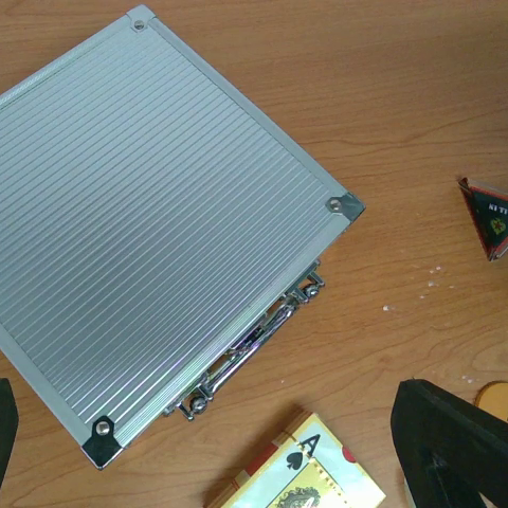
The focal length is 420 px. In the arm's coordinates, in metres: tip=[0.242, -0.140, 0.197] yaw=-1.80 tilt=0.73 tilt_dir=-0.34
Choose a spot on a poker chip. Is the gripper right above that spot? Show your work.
Poker chip: pixel (507, 401)
Spot straight below the gripper: (181, 392)
Gap right in the image ≈ 0.232 m
Gap up in the image ≈ -0.009 m
Image right, in the arm's axes = (cos(yaw), sin(yaw)) = (cos(-1.80), sin(-1.80)) = (-0.227, -0.974)
Image up, in the arm's axes = (-sin(yaw), cos(yaw)) = (0.974, -0.227)
Move = gap right × image right + gap up × image up = 0.232 × (-0.227, -0.974) + (-0.009) × (0.974, -0.227) = (-0.061, -0.224) m
New position = tip + move = (0.242, -0.140) + (-0.061, -0.224) = (0.181, -0.364) m
Distance to move = √((-0.061)² + (-0.224)²) = 0.232 m
Lined up (within 0.02 m)? 0.232 ≥ 0.02, so no
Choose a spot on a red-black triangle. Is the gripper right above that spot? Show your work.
Red-black triangle: pixel (503, 214)
Spot straight below the gripper: (181, 392)
Gap right in the image ≈ 0.256 m
Gap up in the image ≈ 0.132 m
Image right, in the arm's axes = (cos(yaw), sin(yaw)) = (cos(-1.80), sin(-1.80)) = (-0.227, -0.974)
Image up, in the arm's axes = (-sin(yaw), cos(yaw)) = (0.974, -0.227)
Move = gap right × image right + gap up × image up = 0.256 × (-0.227, -0.974) + 0.132 × (0.974, -0.227) = (0.070, -0.279) m
New position = tip + move = (0.242, -0.140) + (0.070, -0.279) = (0.312, -0.419) m
Distance to move = √(0.070² + (-0.279)²) = 0.288 m
Lined up (within 0.02 m)? 0.288 ≥ 0.02, so no
